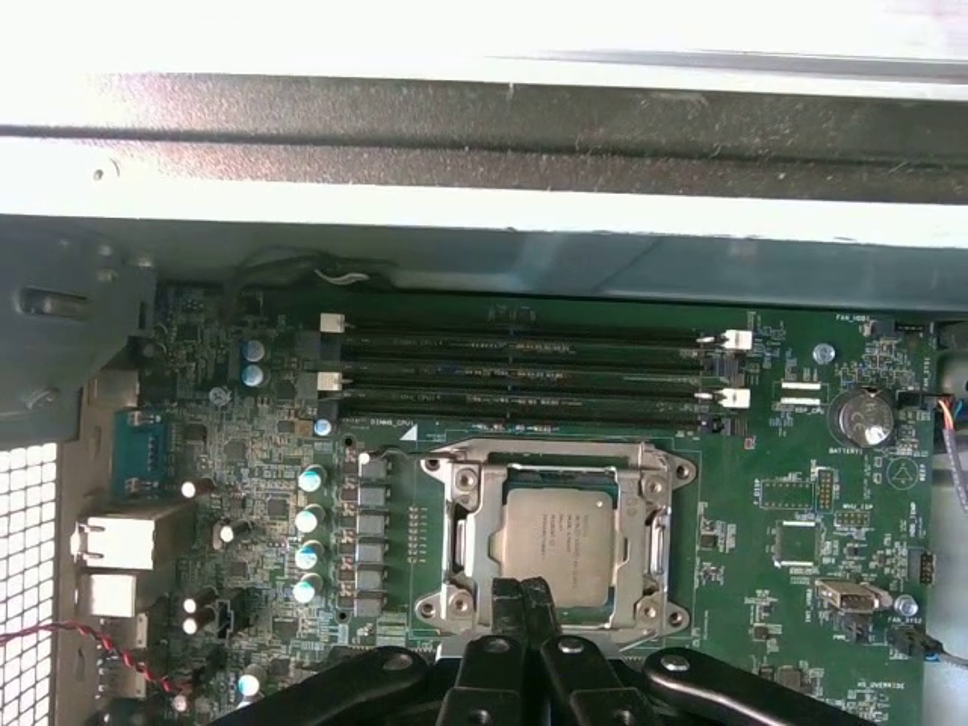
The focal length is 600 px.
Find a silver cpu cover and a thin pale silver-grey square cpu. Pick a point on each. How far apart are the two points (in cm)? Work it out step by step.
Silver cpu cover: at (596, 540), depth ≈ 21.7 cm
Thin pale silver-grey square cpu: at (555, 536), depth ≈ 21.6 cm
Difference in the image plane ≈ 1.5 cm
Depth difference = 21.7 - 21.6 = 0.1 cm
Distance = √(difference in the image plane² + depth difference²) = √(1.5² + 0.1²) = 1.5 cm
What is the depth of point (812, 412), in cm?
22.5
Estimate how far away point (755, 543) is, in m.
0.23
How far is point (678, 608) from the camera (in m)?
0.22
